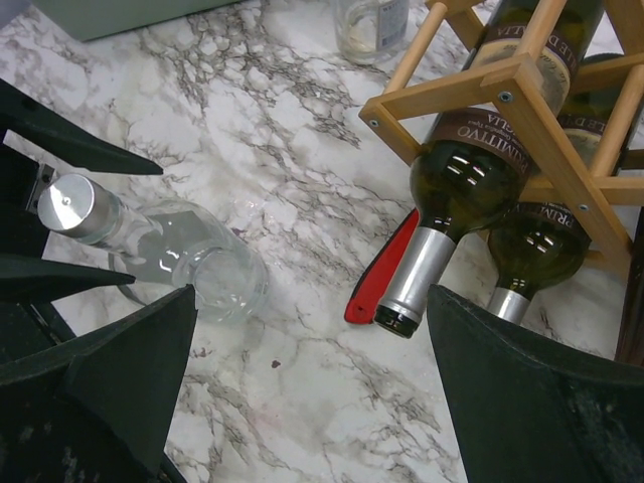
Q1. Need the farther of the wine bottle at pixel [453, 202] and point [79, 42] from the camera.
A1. point [79, 42]

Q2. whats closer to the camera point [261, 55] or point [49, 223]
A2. point [49, 223]

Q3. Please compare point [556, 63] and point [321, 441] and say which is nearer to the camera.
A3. point [556, 63]

